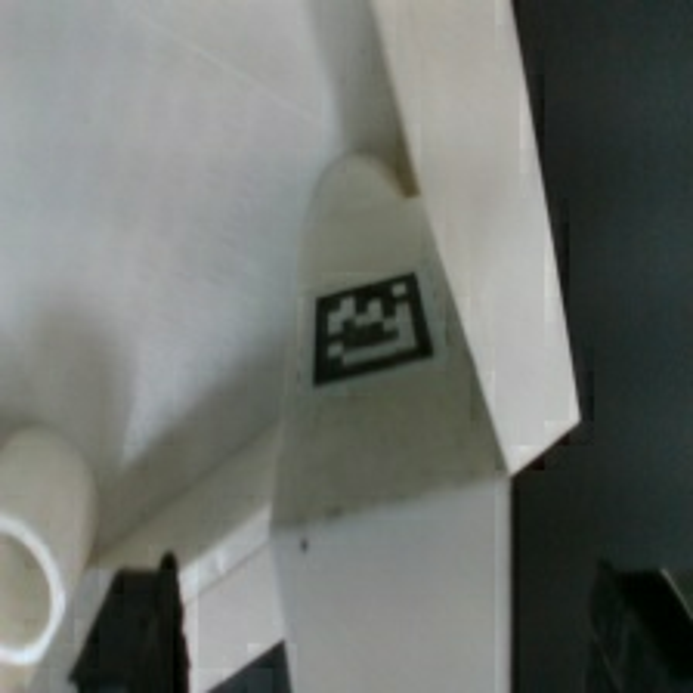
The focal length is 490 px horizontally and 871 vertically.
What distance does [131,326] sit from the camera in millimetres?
147

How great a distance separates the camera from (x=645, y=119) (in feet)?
0.48

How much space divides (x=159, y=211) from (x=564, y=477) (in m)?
0.14

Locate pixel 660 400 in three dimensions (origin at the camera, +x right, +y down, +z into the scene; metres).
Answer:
(0.108, 0.012, 0.172)

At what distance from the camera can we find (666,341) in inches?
6.54

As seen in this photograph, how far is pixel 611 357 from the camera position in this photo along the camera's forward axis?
0.17 m

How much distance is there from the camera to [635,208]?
153mm

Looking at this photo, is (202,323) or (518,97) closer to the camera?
(518,97)

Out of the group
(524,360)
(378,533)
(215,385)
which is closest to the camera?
(378,533)

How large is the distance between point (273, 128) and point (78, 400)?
78mm

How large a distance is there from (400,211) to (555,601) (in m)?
0.13

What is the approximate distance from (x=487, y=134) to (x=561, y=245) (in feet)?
0.18

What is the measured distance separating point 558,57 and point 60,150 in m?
0.14

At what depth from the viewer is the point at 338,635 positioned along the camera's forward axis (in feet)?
0.22

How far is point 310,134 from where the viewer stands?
0.14 meters

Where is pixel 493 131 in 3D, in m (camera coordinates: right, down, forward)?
(0.033, -0.027, 0.114)

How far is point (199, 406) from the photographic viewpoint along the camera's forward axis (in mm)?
156

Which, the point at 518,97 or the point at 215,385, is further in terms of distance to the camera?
the point at 215,385

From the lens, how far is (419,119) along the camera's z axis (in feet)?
0.37

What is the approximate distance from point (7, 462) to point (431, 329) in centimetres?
13.1

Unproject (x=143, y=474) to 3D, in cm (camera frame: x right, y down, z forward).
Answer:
(-6.8, 2.5, 16.0)

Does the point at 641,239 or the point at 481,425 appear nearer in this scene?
the point at 481,425

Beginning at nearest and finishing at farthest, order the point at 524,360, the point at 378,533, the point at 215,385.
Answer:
the point at 378,533
the point at 524,360
the point at 215,385
